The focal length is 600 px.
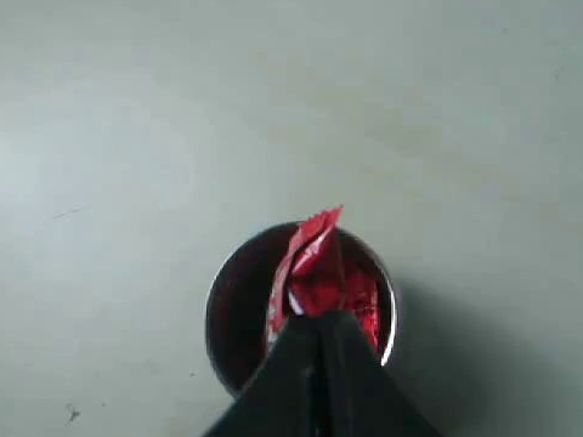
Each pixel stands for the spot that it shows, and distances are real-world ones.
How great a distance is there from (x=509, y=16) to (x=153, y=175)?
0.657ft

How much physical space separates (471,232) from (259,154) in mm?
112

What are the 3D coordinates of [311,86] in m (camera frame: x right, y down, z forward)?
(0.010, -0.069, 0.310)

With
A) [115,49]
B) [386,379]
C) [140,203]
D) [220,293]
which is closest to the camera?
[386,379]

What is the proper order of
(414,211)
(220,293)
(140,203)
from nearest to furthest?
(220,293), (414,211), (140,203)

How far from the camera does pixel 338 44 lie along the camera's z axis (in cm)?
31.4

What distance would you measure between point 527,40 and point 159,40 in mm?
197

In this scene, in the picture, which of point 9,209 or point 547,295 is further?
point 9,209

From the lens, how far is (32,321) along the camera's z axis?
30.4 cm

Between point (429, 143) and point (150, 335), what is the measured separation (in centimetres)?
16.3

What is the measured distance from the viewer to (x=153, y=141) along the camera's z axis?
0.319m

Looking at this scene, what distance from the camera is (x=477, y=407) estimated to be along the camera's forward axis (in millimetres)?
255

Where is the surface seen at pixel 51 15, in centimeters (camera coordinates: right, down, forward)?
(-13.9, -11.9, 35.5)

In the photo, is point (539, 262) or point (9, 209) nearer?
point (539, 262)

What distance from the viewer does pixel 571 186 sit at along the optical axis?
0.889 feet

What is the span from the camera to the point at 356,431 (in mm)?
76

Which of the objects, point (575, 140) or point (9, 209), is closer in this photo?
point (575, 140)

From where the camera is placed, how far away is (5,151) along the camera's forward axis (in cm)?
33.4

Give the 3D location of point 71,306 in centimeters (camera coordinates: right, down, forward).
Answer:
(-10.7, 4.3, 30.2)

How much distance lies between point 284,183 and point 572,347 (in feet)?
0.492

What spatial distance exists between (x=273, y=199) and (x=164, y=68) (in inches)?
3.95

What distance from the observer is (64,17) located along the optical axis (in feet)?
1.157

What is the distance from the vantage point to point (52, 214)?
0.318 metres
